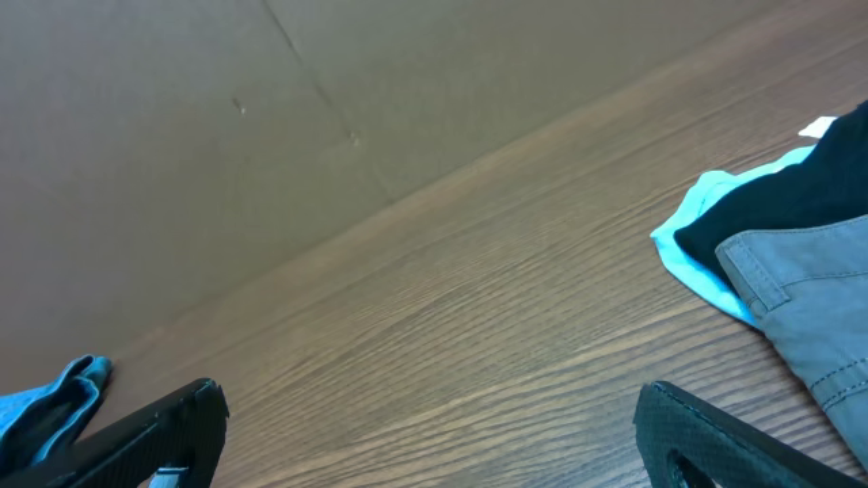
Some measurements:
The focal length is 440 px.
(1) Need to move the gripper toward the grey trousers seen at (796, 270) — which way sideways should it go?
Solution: Right
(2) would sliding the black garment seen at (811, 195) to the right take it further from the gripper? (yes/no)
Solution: Yes
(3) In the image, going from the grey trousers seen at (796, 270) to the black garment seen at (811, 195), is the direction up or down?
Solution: Up
